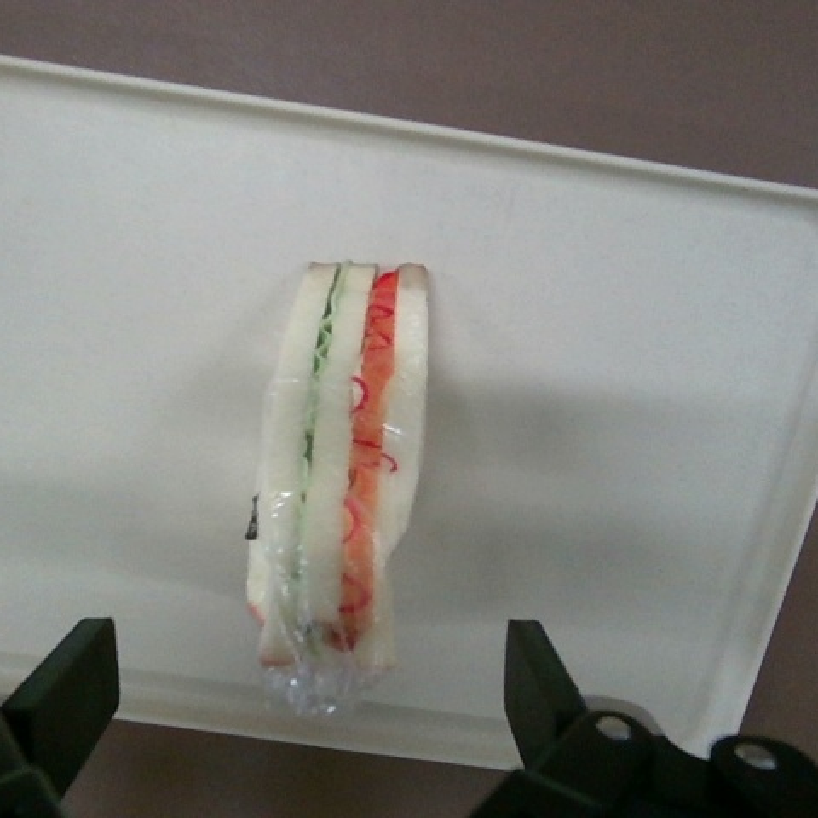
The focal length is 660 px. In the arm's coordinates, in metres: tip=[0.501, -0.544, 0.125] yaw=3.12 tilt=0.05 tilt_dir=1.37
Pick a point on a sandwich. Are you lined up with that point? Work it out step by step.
Sandwich: at (336, 512)
Where the gripper would land: (324, 578)
Error right in the image ≈ 0.004 m
Error up in the image ≈ 0.018 m
Image right, in the arm's axes = (cos(yaw), sin(yaw)) = (cos(3.12), sin(3.12)) = (-1.000, 0.022)
Image up, in the arm's axes = (-sin(yaw), cos(yaw)) = (-0.022, -1.000)
Move = error right · image right + error up · image up = 0.004 · (-1.000, 0.022) + 0.018 · (-0.022, -1.000) = (-0.004, -0.018) m
Target = tip + move = (0.501, -0.544) + (-0.004, -0.018) = (0.497, -0.562) m
Length of the move = √((-0.004)² + (-0.018)²) = 0.018 m
Lined up (within 0.02 m)? 0.018 < 0.02, so yes
